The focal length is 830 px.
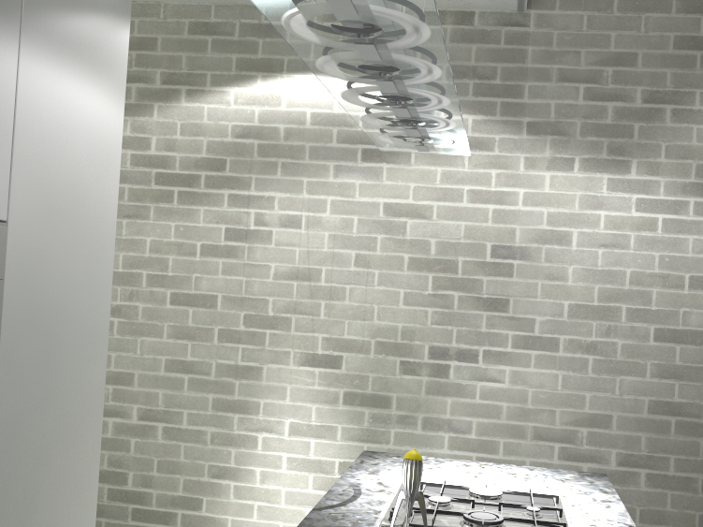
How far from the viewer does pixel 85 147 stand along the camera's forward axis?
117 inches

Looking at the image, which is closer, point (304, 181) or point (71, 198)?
point (71, 198)

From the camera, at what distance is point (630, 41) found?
3.97 m

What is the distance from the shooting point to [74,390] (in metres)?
2.99

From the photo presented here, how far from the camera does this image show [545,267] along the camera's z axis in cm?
401

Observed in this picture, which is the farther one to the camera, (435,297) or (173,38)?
(173,38)

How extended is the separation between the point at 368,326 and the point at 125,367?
4.26 feet

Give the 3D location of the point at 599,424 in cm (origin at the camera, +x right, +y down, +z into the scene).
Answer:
(120, 78, 394)

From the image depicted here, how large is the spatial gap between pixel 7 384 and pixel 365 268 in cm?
197

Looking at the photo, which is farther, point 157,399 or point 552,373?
point 157,399

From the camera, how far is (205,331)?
4.31 meters

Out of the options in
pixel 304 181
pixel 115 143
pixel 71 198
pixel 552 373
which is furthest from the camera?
pixel 304 181

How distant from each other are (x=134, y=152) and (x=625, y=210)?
8.25 feet

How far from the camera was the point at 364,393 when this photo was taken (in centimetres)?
415

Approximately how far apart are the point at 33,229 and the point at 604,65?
8.94 feet

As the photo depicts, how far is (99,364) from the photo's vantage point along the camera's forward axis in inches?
125

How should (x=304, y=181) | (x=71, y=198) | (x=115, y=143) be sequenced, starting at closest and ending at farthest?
(x=71, y=198), (x=115, y=143), (x=304, y=181)

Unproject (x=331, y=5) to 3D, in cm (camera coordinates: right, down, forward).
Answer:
(-3, -40, 130)

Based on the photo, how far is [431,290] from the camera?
4104mm

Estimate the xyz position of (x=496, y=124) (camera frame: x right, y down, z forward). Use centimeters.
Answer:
(71, -69, 408)

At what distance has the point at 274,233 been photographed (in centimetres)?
426

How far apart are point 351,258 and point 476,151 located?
0.82m

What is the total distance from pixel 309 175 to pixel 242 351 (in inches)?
37.8
